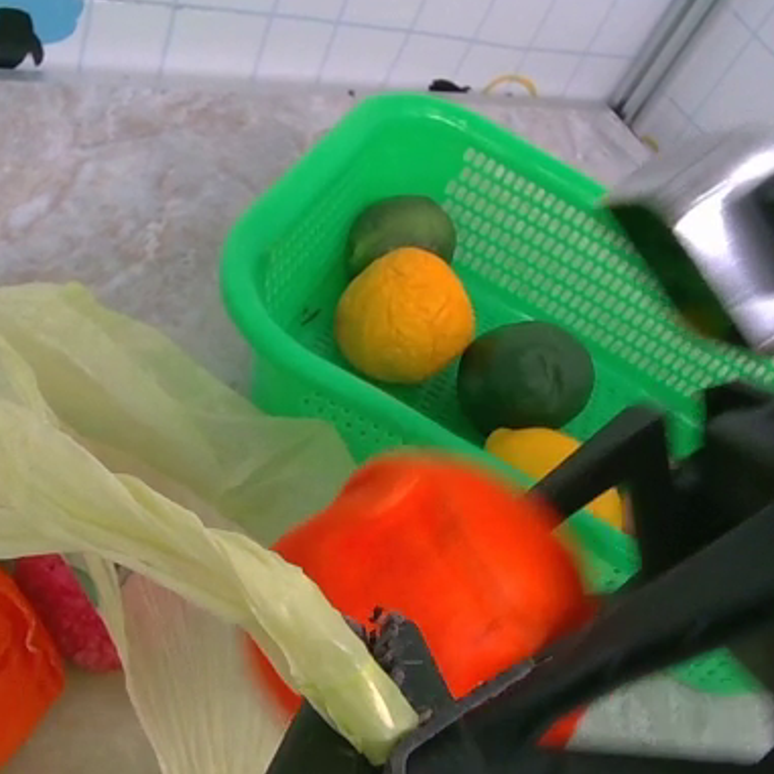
Input: Determine whether the yellow fruit @ (403, 317) is narrower than 3 cm.
Output: no
Input: How far is it from the bright green basket @ (539, 254) over to the pink fruit @ (47, 579)?
Output: 36.3 cm
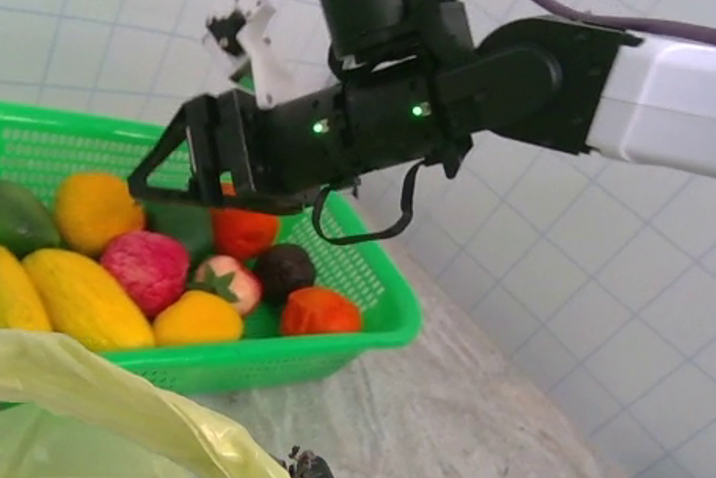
Input: Determine whether the pink fruit @ (148, 261) is narrower than 10 cm.
Output: yes
